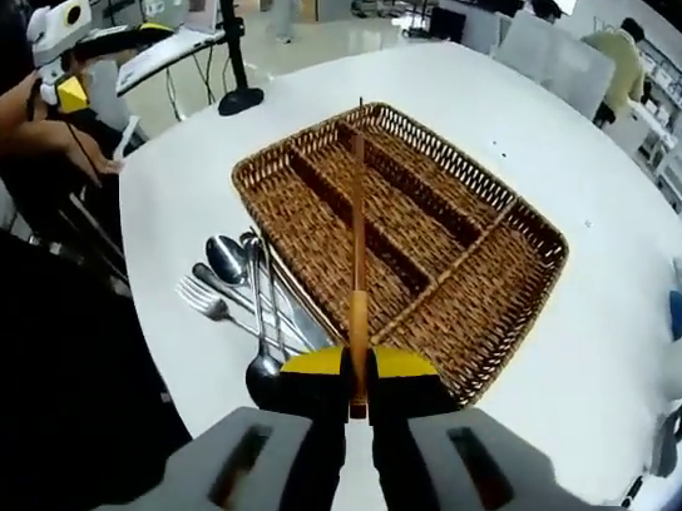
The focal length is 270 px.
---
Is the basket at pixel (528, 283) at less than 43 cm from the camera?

yes

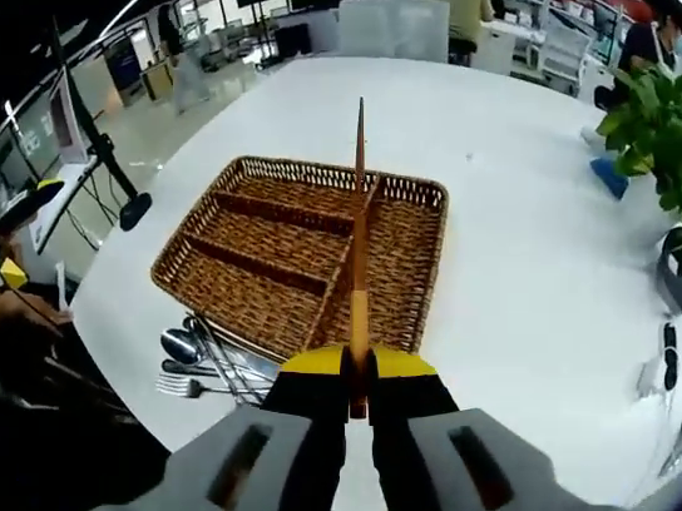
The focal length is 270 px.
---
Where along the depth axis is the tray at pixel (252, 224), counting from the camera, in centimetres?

Roughly 38.3 cm from the viewpoint.

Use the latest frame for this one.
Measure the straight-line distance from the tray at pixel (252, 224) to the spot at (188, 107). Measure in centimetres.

Around 396.5 cm, point to point.

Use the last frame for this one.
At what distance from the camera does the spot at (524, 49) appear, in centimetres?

It's roughly 157.6 cm from the lens.

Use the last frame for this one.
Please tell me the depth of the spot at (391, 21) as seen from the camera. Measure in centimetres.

The camera is 70.1 cm from the spot at (391, 21).

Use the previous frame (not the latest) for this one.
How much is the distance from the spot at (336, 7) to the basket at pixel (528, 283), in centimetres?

Around 534.4 cm.

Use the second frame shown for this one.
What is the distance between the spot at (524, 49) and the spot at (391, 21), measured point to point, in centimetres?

Looks like 223.7 cm.

